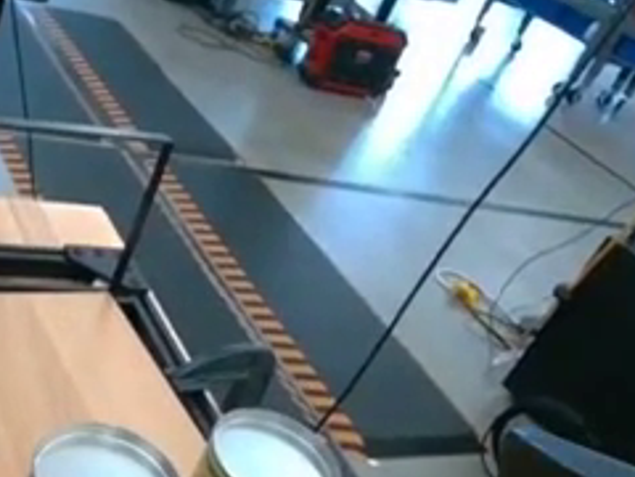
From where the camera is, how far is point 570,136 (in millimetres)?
5327

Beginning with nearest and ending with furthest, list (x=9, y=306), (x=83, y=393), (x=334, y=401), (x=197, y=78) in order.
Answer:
(x=83, y=393), (x=9, y=306), (x=334, y=401), (x=197, y=78)

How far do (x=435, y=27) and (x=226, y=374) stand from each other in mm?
5315

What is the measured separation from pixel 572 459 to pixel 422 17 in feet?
18.983

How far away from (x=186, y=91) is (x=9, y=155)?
1.302 m

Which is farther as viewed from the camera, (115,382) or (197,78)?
(197,78)

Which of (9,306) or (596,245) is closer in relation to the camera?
(9,306)

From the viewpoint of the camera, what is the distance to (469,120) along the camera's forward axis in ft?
17.007

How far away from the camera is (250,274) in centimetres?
262.7

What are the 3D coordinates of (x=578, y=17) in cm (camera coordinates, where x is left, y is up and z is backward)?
(-141.2, 122.1, -526.5)

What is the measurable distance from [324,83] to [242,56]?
17.91 inches

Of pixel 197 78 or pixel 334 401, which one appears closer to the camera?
pixel 334 401

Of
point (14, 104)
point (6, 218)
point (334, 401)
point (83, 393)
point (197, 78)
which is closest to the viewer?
point (83, 393)

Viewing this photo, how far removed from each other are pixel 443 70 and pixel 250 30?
1.320 m

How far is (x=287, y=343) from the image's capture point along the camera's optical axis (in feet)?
7.842

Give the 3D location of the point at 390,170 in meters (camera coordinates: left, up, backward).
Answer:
(-0.298, 0.291, -3.966)

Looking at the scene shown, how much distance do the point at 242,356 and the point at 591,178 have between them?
4474mm

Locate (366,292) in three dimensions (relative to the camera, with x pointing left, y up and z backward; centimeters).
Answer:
(-14.4, -18.0, -285.6)

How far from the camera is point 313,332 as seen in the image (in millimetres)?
2492

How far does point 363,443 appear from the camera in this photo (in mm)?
2204

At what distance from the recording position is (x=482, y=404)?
2.639 meters

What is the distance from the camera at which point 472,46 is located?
560.9 centimetres

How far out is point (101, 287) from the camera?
70.5 centimetres
